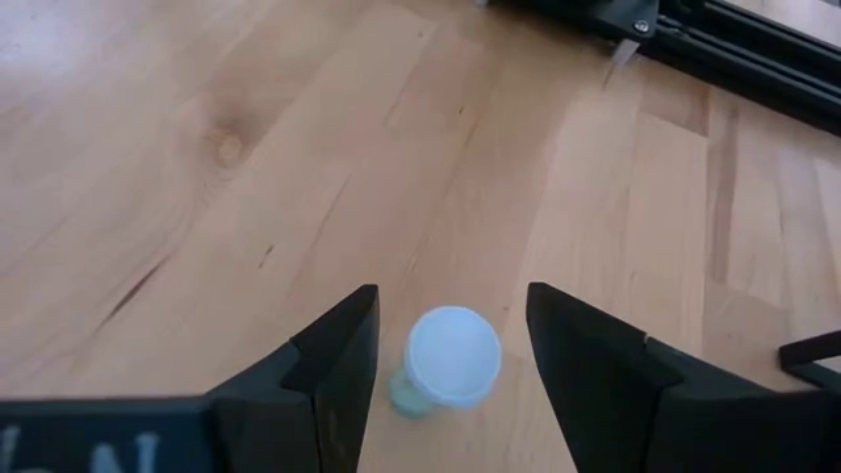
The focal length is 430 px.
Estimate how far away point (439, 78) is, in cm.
25.4
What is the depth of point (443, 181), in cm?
21.8
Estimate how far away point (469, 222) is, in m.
0.21
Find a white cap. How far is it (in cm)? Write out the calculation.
Pixel: (454, 350)
Edges: (437, 403), (469, 309)
Apparent size = sqrt((469 - 437)^2 + (403 - 309)^2) = 99 px
True size: about 2.7 cm
Depth = focal length * true size / apparent size = 430 * 2.7 / 99 = 11.7 cm
